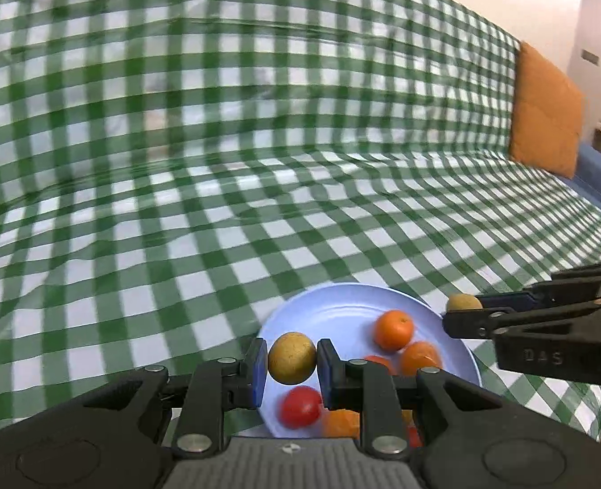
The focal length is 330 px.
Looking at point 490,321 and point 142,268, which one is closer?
point 490,321

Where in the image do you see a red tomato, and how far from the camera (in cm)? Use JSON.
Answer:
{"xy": [301, 406], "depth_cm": 21.5}

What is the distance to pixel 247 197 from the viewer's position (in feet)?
1.506

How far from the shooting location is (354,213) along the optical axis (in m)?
0.466

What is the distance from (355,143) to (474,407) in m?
0.633

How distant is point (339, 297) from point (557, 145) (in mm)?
1165

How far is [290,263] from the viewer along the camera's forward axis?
366 mm

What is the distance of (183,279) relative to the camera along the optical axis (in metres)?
0.325

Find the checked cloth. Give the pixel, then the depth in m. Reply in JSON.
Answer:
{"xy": [169, 217], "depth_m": 0.404}

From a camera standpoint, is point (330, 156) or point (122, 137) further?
point (330, 156)

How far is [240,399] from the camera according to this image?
0.305 feet

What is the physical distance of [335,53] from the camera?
0.542m

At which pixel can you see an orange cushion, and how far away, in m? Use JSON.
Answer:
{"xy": [546, 111], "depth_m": 0.843}

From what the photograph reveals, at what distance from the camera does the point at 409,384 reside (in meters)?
0.092

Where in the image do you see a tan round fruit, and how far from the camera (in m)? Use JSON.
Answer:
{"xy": [291, 357], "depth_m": 0.126}

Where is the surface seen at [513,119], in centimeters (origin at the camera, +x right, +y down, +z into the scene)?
(70.3, -42.5, 87.4)

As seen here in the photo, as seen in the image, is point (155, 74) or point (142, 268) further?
point (155, 74)

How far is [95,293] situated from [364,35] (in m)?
0.625

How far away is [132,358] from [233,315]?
0.104 meters

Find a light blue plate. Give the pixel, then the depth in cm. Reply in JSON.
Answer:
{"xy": [339, 308], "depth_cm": 31.4}

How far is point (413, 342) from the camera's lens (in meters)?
0.294

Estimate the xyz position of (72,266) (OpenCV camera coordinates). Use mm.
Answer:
(-253, 20, 304)
